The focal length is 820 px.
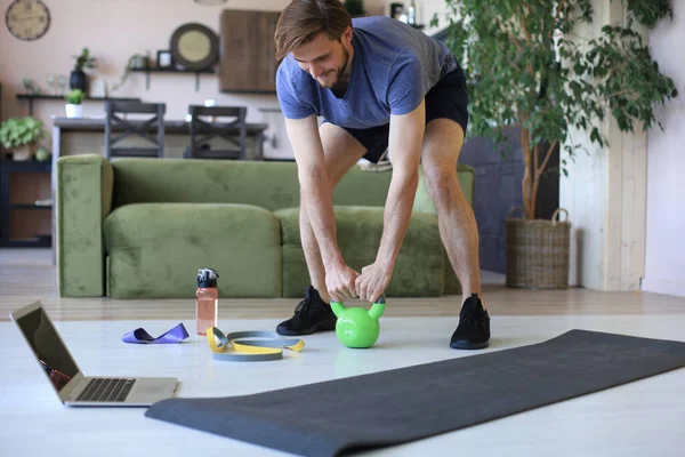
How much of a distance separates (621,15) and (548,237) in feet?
4.05

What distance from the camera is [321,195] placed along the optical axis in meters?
2.22

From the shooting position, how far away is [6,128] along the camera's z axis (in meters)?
7.53

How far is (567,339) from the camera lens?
2400 mm

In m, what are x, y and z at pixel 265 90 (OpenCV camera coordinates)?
(-0.81, -1.45, 8.62)

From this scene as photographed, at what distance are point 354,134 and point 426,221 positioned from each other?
1.48 m

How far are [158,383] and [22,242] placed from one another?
21.9ft

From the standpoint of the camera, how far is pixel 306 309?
97.9 inches

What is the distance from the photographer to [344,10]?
1971 millimetres

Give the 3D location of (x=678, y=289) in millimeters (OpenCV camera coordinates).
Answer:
(1686, 306, 4098)

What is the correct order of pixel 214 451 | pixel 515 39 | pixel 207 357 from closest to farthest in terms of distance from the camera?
1. pixel 214 451
2. pixel 207 357
3. pixel 515 39

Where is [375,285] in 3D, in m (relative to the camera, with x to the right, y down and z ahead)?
(0.08, 0.14, 2.04)

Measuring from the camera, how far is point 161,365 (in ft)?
6.45

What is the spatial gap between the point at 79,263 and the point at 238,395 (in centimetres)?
227

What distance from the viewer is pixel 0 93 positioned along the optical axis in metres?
8.40

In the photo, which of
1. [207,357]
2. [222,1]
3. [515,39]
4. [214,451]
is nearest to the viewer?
[214,451]

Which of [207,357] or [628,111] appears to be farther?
[628,111]

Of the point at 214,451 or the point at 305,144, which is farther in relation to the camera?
the point at 305,144

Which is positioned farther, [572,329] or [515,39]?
[515,39]

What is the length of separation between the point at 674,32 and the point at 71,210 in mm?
3055

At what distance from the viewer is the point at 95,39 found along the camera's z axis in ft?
28.4

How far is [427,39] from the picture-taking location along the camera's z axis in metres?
2.29

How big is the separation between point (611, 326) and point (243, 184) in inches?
83.0
